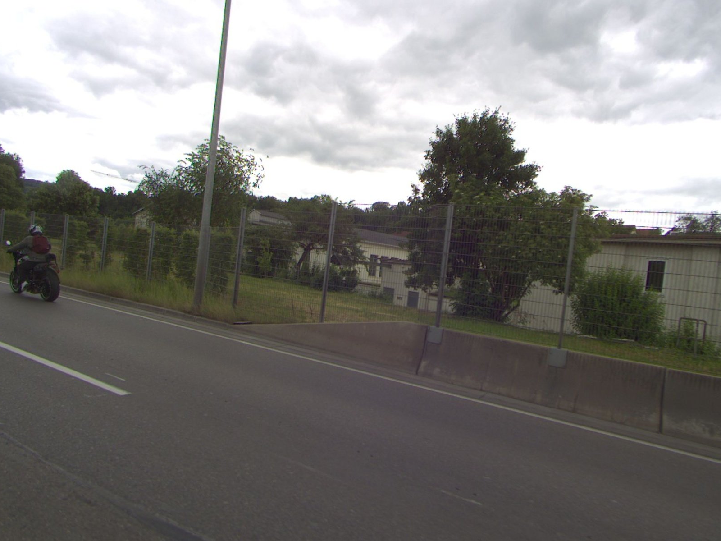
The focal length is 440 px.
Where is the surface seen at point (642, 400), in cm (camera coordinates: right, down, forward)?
(388, 171, 590)

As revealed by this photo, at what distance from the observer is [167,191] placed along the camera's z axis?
42186 mm

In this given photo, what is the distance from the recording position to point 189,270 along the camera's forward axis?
14854 millimetres

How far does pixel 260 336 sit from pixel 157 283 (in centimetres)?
542

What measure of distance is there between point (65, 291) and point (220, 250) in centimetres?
438

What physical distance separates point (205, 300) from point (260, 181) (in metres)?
38.8

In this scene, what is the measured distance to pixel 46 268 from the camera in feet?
34.1

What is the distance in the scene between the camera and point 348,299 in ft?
61.1

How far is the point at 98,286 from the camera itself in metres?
12.5

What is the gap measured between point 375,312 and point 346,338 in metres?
5.60

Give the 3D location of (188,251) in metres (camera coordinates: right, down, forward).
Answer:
(-5.65, -0.59, 14.88)

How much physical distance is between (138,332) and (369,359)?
4.30 meters

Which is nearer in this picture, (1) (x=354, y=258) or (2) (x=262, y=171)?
(1) (x=354, y=258)

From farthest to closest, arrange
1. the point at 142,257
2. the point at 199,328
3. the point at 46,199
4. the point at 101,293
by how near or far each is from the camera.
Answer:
the point at 46,199, the point at 142,257, the point at 101,293, the point at 199,328

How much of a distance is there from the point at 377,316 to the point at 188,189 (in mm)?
34529

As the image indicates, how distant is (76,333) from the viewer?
7583 mm

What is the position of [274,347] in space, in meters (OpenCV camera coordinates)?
(-1.63, 1.40, 8.45)

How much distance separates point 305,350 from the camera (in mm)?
8494

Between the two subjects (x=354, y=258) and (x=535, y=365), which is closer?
(x=535, y=365)

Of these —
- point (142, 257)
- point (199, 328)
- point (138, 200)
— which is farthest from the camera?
point (138, 200)

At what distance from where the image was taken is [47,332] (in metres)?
7.31

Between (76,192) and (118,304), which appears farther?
(76,192)

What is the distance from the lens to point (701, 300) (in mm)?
18398
